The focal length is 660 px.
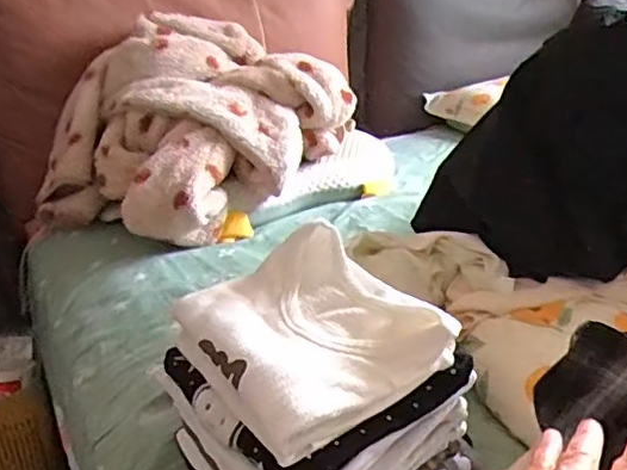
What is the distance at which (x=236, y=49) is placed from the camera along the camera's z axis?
1.276 metres

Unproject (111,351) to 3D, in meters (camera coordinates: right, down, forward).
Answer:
(-0.263, 0.151, 0.856)

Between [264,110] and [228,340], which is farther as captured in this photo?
[264,110]

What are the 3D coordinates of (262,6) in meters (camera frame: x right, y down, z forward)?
(-0.112, -0.505, 1.481)

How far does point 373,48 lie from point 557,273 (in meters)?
1.158

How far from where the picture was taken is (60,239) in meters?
1.185

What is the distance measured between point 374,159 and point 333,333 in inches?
34.75

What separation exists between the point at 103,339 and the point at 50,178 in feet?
1.573

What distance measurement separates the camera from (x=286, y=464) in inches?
17.07

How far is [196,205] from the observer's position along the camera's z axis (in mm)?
1038

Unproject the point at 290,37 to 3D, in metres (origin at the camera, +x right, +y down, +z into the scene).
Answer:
(-0.053, -0.444, 1.507)

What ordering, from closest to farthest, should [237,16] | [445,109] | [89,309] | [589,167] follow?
[589,167], [89,309], [237,16], [445,109]

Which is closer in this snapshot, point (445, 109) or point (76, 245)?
point (76, 245)

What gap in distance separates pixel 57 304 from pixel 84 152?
12.75 inches

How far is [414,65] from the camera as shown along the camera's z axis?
1754 millimetres

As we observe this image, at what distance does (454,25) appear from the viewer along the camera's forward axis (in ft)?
5.757

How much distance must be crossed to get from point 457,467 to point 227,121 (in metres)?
0.741

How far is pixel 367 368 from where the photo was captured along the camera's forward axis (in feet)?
1.508

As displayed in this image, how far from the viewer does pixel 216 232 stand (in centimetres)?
110.5

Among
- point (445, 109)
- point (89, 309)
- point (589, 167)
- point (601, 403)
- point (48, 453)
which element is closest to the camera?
point (601, 403)

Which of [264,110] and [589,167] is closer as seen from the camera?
[589,167]

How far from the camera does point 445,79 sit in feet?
5.870

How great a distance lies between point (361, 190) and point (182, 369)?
78.6cm
